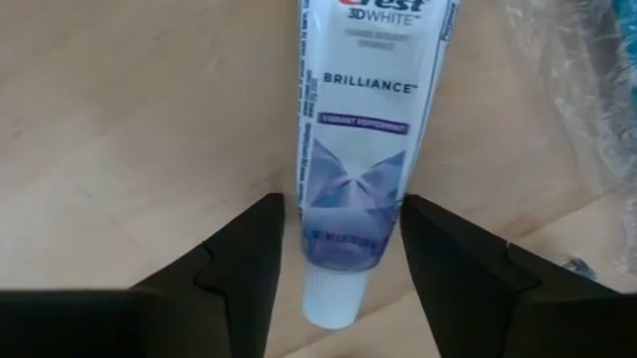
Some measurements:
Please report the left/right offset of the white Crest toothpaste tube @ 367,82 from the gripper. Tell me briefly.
Should be 0.002 m right.
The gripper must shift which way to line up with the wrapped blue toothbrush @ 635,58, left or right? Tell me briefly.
Pretty sure it's right.
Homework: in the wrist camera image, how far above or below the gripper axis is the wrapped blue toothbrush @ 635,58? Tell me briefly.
Just 0.044 m up.
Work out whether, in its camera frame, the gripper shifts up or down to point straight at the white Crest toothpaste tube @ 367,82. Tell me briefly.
Up, as the camera sees it.
